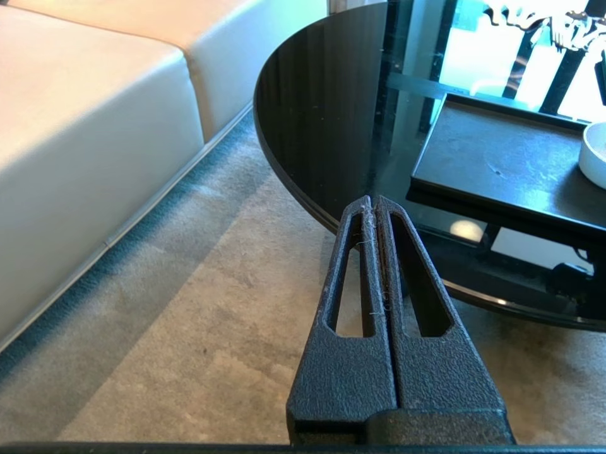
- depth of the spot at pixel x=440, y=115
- 0.647 meters
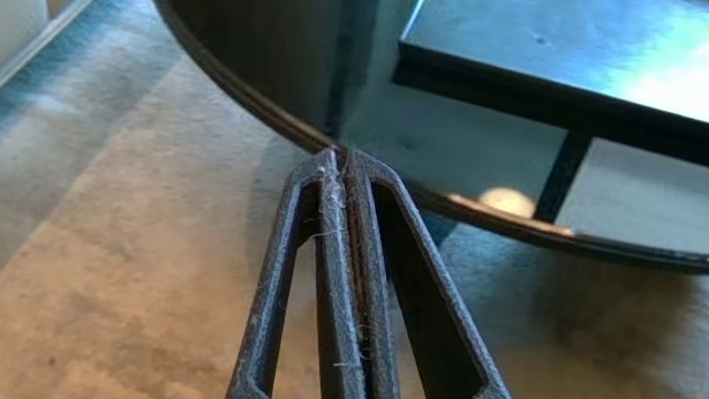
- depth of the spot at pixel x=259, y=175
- 1.133 meters
